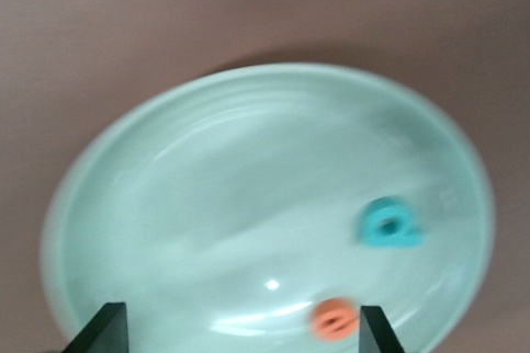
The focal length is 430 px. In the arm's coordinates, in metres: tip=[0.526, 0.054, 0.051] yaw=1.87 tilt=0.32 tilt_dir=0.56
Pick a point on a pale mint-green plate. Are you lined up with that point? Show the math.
Pale mint-green plate: pixel (210, 213)
Where the gripper would land: (242, 243)
Offset right in the picture ≈ -0.014 m
Offset up in the picture ≈ 0.018 m
Picture right, in the arm's axes = (cos(yaw), sin(yaw)) = (cos(1.87), sin(1.87)) = (-0.295, 0.956)
Picture up, in the arm's axes = (-sin(yaw), cos(yaw)) = (-0.956, -0.295)
Move = offset right × picture right + offset up × picture up = -0.014 × (-0.295, 0.956) + 0.018 × (-0.956, -0.295) = (-0.013, -0.019) m
New position = tip + move = (0.526, 0.054) + (-0.013, -0.019) = (0.513, 0.035) m
Length of the move = √((-0.013)² + (-0.019)²) = 0.023 m
Lined up (within 0.02 m)? 0.023 ≥ 0.02, so no
